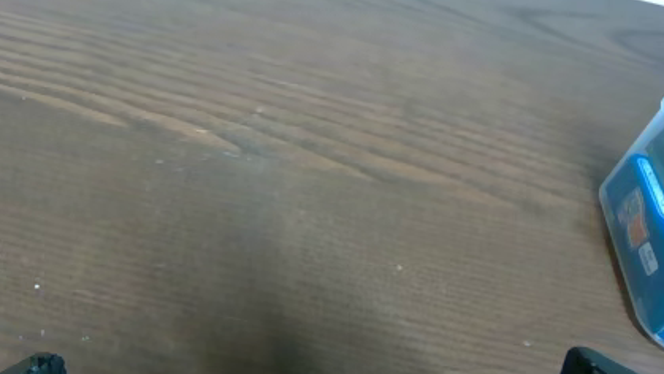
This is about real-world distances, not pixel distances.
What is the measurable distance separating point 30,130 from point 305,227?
0.489 ft

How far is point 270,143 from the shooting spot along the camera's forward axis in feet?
0.936

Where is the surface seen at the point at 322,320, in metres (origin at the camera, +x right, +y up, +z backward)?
(-0.004, -0.057, -0.219)

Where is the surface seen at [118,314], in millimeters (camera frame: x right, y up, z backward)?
(-86, -51, -200)

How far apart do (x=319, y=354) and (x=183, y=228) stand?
8.5 cm

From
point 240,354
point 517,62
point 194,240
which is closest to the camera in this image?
point 240,354

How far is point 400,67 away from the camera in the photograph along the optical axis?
366 millimetres

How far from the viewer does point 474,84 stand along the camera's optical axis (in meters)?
0.370

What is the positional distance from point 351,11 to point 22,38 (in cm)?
23.1

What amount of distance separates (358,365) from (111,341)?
0.098 meters

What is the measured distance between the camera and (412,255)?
25.4 centimetres

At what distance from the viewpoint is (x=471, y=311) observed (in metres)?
0.239

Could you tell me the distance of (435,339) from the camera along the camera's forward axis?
8.85 inches

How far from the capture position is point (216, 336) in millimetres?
203

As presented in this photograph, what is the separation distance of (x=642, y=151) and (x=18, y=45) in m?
0.360

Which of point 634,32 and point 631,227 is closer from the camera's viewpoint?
point 631,227

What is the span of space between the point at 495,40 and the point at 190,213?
0.296m

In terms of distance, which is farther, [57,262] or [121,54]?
[121,54]

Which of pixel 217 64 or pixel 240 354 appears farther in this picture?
pixel 217 64

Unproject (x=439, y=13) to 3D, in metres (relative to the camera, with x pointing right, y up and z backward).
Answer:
(0.088, 0.143, -0.432)

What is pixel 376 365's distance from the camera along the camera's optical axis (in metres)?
0.211

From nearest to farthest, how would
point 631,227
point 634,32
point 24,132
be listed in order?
point 24,132 < point 631,227 < point 634,32

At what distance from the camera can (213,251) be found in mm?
230
